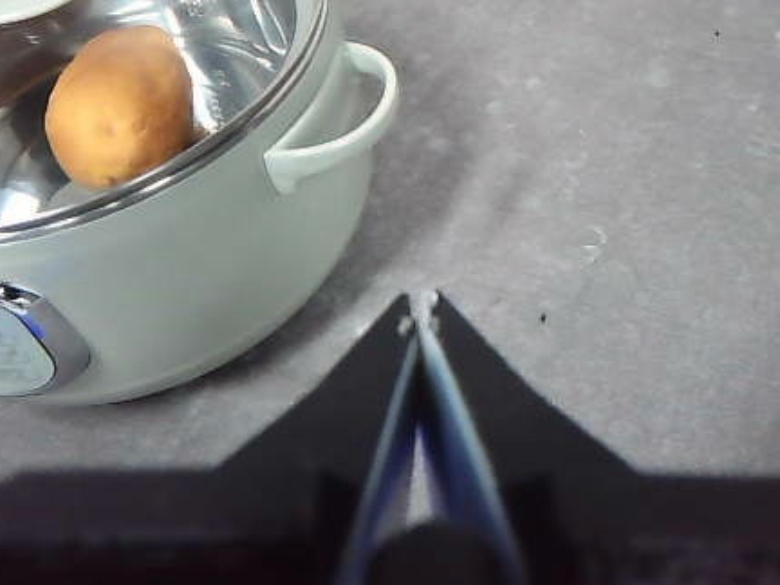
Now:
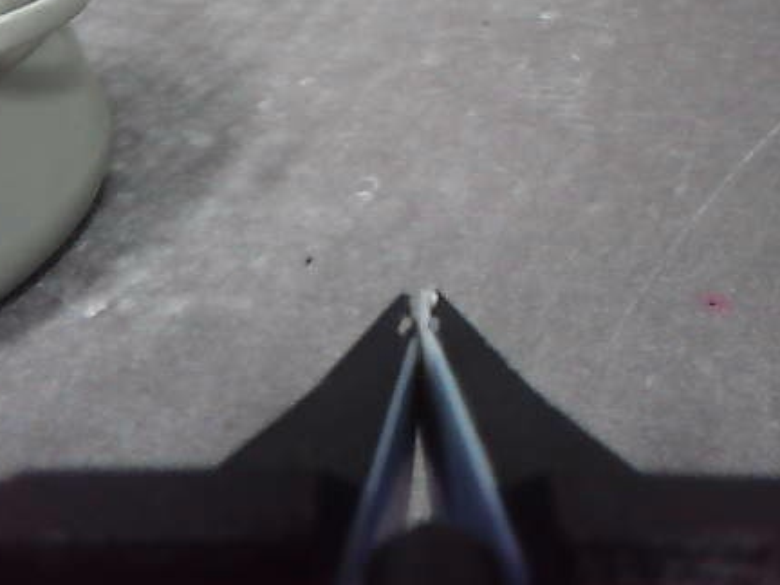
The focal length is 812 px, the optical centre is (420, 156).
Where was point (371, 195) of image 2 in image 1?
[598, 252]
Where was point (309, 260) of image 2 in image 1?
[543, 318]
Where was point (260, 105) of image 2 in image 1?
[490, 108]
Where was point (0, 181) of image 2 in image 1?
[308, 239]
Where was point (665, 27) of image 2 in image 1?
out of view
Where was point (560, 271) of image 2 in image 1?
[776, 387]
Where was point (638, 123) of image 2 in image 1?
out of view
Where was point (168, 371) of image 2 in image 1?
hidden
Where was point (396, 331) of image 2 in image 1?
on the gripper
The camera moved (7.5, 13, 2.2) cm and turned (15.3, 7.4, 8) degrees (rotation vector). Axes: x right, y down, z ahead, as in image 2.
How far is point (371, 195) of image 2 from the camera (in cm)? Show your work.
Match in image 1: (598, 252)
Lens distortion: small
Corrected for the turn = (598, 252) rotated by (-15.3, -7.4, -8) degrees = (526, 459)
Shift in y = 459 - 195 = 264 px
Pixels from centre = 459 - 156 = 303 px
Depth = (focal length × move down - pixels from centre × move ahead) / shift = (812 × 13 - 303 × 2.2) / 264 = (10556 - 666.6) / 264 = 9889.4 / 264 = 37.5 cm
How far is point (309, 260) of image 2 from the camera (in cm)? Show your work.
Match in image 1: (543, 318)
Lens distortion: small
Corrected for the turn = (543, 318) rotated by (-15.3, -7.4, -8) degrees = (482, 544)
Shift in y = 544 - 260 = 284 px
Pixels from centre = 544 - 156 = 388 px
Depth = (focal length × move down - pixels from centre × move ahead) / shift = (812 × 13 - 388 × 2.2) / 284 = (10556 - 853.6) / 284 = 9702.4 / 284 = 34.2 cm
